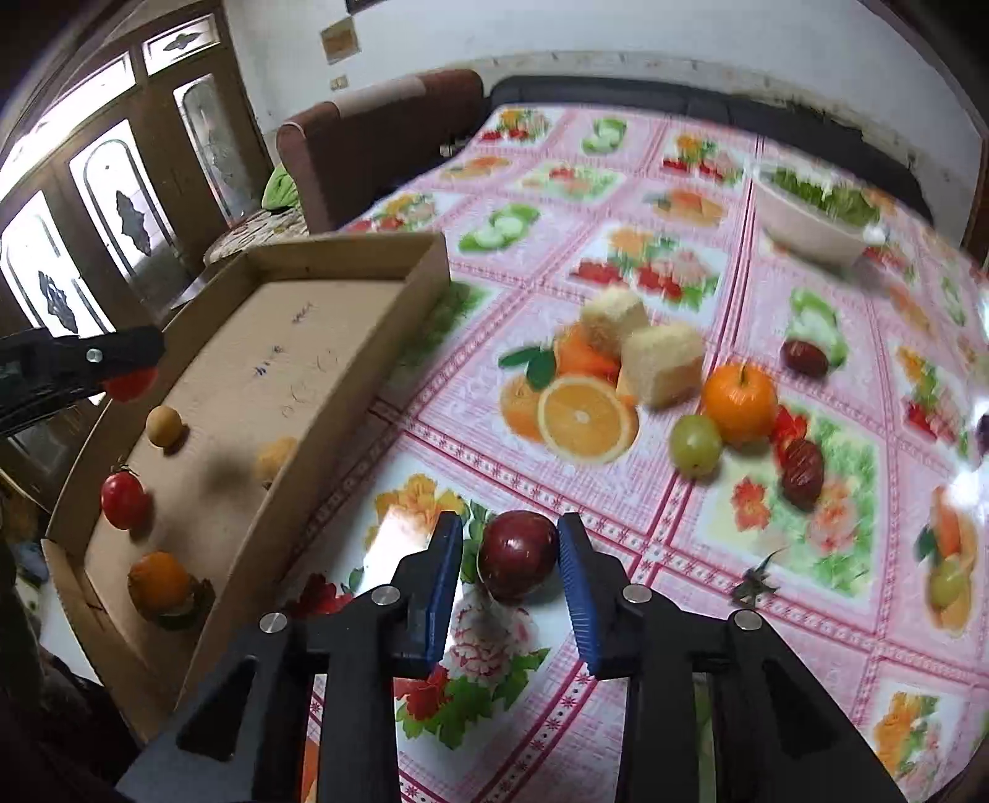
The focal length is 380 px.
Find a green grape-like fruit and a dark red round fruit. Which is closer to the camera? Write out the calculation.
Green grape-like fruit: pixel (695, 441), depth ≈ 13.4 cm
Dark red round fruit: pixel (520, 545), depth ≈ 11.1 cm
Compare the depths: 11.1 < 13.4
Closer to the camera: dark red round fruit
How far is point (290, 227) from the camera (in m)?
1.47
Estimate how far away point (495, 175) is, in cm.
35.5
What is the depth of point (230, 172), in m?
1.88
